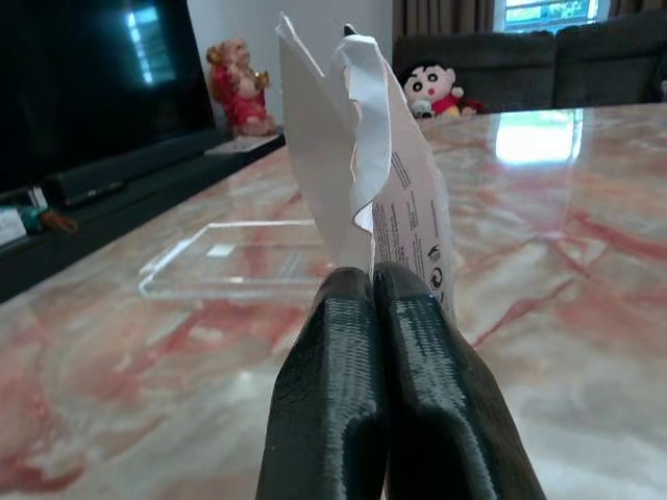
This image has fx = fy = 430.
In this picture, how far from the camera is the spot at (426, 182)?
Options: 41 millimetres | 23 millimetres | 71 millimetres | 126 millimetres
126 millimetres
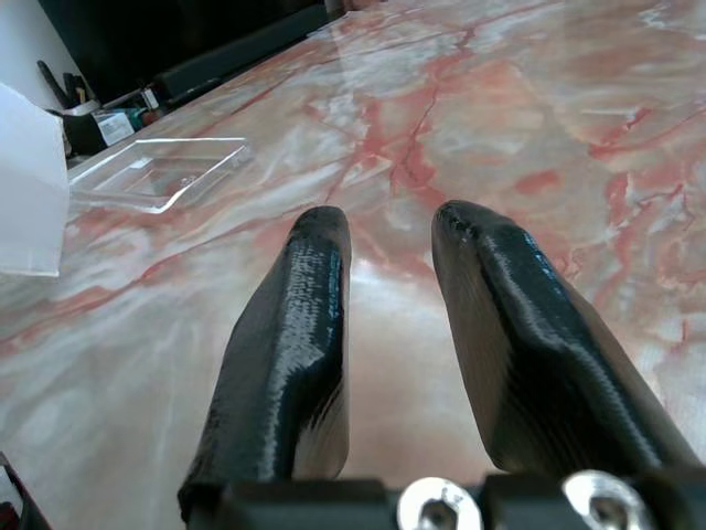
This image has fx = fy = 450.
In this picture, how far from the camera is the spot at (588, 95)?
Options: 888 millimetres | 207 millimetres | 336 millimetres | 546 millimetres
336 millimetres
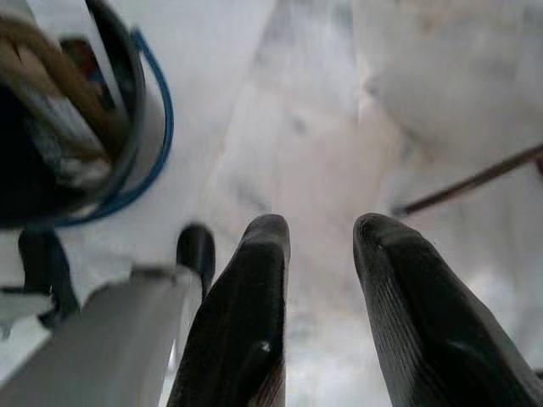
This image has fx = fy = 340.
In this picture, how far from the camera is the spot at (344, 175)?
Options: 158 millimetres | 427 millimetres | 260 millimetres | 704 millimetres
704 millimetres
